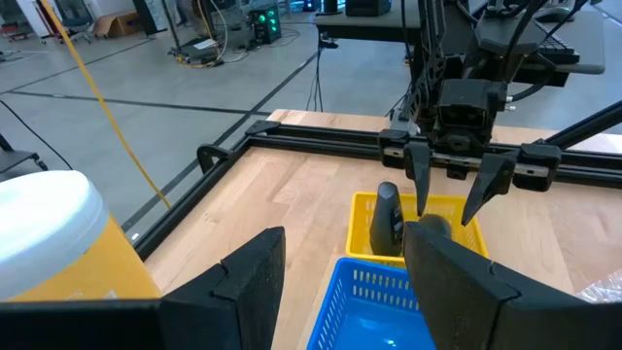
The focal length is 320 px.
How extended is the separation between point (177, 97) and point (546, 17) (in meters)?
3.150

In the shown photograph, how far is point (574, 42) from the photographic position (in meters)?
0.785

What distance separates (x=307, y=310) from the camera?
0.362 metres

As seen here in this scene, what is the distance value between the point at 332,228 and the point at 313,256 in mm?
56

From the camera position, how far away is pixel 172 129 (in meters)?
2.670

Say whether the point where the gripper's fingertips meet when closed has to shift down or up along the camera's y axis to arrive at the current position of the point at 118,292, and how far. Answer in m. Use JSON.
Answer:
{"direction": "down", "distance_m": 0.070}

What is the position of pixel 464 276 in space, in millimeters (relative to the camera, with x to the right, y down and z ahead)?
(33, 22, 69)

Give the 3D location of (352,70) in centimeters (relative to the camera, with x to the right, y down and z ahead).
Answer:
(41.9, -116.8, 339.8)

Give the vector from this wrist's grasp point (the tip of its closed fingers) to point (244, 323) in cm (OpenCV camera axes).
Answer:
(-2.4, 1.0, -4.6)

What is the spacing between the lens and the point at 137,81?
379.9cm

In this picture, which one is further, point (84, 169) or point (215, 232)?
point (84, 169)

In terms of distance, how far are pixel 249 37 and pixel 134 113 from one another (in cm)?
215.5

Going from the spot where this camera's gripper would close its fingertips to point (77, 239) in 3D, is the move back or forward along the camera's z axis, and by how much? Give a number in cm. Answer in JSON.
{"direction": "forward", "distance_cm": 9.7}

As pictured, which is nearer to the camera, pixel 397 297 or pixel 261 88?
pixel 397 297

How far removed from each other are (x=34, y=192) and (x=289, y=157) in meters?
0.433

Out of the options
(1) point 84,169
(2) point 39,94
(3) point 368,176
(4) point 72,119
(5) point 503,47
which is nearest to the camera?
(5) point 503,47

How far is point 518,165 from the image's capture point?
1.042 ft

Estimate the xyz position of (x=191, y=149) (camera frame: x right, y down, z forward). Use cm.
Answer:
(-91.5, -22.0, 236.4)

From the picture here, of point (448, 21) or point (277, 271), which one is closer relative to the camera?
point (277, 271)

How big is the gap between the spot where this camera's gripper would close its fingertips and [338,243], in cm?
33.7

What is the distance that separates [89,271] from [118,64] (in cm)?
528.8

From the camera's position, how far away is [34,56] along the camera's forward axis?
5.164 metres

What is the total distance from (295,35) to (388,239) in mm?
5173

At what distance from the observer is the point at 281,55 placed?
161.93 inches

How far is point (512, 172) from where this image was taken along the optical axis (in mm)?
308

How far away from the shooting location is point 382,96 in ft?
9.163

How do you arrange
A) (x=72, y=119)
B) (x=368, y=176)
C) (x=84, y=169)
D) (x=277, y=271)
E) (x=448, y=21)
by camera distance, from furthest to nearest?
1. (x=72, y=119)
2. (x=84, y=169)
3. (x=368, y=176)
4. (x=448, y=21)
5. (x=277, y=271)
